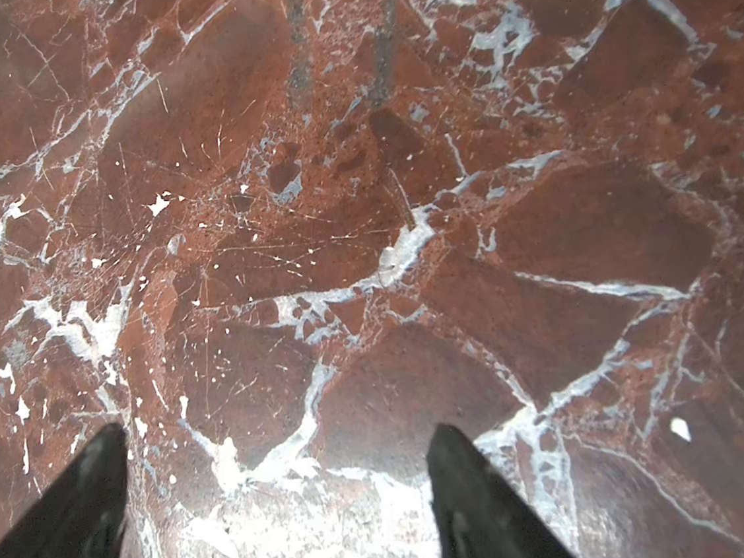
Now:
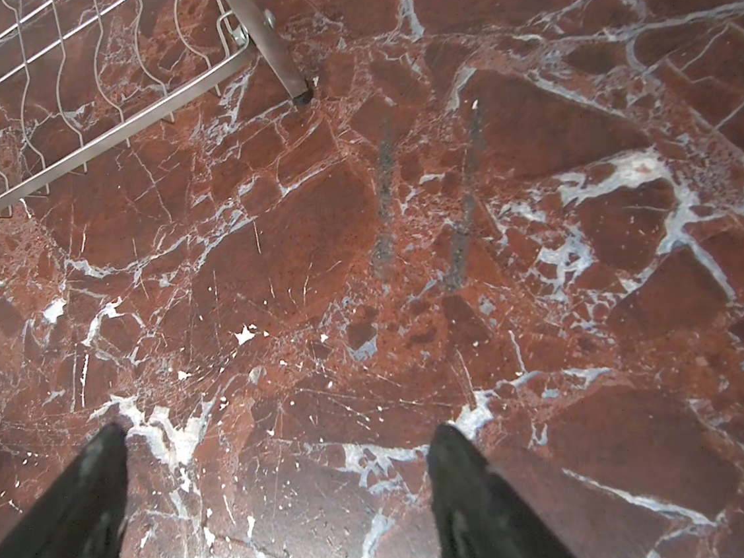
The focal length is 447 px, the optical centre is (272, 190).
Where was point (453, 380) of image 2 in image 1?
[387, 202]
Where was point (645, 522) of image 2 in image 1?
[611, 310]
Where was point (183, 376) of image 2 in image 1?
[97, 263]
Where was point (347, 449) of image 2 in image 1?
[279, 302]
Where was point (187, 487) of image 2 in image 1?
[113, 379]
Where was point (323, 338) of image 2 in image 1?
[243, 188]
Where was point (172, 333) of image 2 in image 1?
[82, 220]
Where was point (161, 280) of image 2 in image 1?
[64, 166]
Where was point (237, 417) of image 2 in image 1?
[159, 294]
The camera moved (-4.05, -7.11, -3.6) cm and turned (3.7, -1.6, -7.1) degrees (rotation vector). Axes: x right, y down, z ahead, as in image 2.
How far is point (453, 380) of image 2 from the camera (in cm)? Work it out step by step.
Match in image 1: (387, 202)
Lens distortion: small, but non-square pixels can throw off triangulation
Depth ≈ 24.3 cm
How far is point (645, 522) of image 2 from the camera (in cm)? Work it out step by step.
Match in image 1: (611, 310)
Lens distortion: small, but non-square pixels can throw off triangulation
Depth ≈ 20.6 cm
